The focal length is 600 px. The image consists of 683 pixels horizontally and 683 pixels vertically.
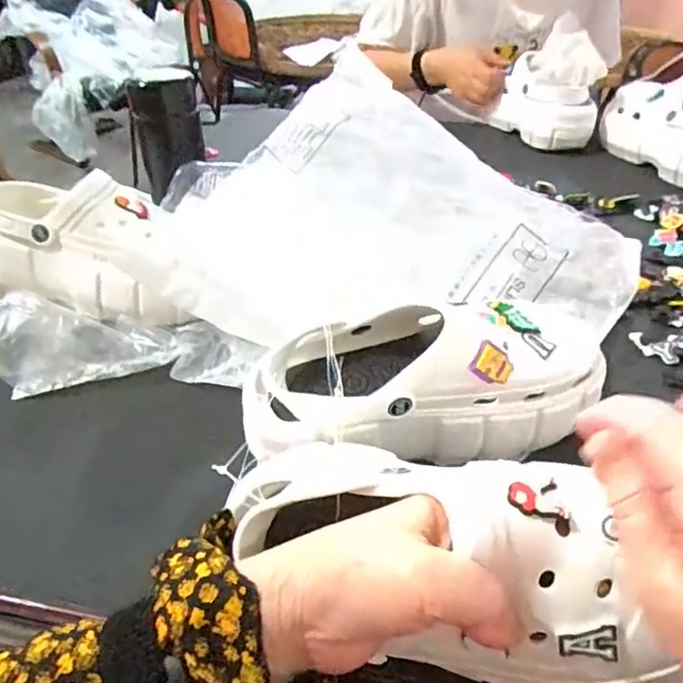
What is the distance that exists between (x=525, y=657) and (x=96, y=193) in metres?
0.506

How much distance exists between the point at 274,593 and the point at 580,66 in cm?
92.9

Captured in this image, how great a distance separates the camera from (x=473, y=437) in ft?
1.329

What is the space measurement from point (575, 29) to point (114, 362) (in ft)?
2.799

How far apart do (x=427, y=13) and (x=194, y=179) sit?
31.17 inches

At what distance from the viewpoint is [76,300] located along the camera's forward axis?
566 mm

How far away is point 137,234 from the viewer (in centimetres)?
54.8

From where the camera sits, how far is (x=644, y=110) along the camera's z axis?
0.878 meters

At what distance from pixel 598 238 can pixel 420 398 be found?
323 millimetres

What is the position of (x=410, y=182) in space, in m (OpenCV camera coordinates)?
(0.067, -0.154, 0.580)

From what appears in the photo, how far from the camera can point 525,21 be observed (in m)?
1.134

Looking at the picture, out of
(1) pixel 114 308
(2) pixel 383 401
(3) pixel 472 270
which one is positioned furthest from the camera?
(1) pixel 114 308

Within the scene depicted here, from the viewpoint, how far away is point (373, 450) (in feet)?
1.070

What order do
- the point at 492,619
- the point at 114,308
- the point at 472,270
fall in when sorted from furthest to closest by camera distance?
the point at 114,308 → the point at 472,270 → the point at 492,619

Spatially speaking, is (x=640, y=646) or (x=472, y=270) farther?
(x=472, y=270)

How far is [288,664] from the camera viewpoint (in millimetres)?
241

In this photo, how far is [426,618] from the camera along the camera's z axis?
0.719 feet

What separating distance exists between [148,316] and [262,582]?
1.280 feet

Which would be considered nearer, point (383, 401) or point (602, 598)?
point (602, 598)

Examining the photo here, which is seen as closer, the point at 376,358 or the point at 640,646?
the point at 640,646

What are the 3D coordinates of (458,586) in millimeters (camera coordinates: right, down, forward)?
(43, 91, 219)

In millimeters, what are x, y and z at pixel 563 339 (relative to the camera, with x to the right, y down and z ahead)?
(150, -1, 401)

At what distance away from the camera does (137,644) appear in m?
0.233
